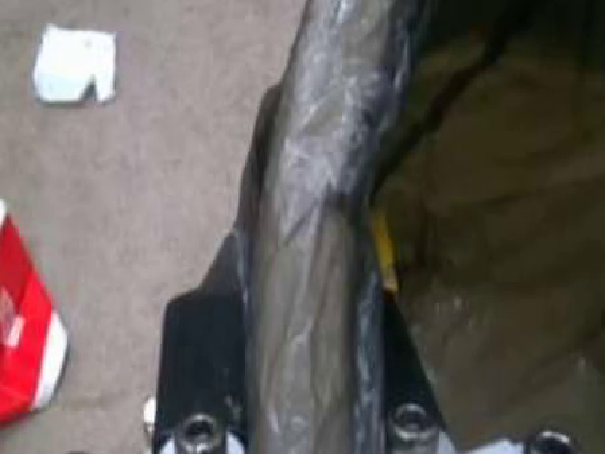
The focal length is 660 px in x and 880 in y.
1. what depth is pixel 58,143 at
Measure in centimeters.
62.7 centimeters
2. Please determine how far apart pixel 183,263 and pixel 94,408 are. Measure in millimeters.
136 millimeters
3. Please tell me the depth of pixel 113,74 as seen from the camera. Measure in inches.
28.5 inches
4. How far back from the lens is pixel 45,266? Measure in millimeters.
533 millimeters
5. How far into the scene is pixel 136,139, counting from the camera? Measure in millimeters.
655 millimeters
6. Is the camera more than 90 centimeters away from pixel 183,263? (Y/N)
N
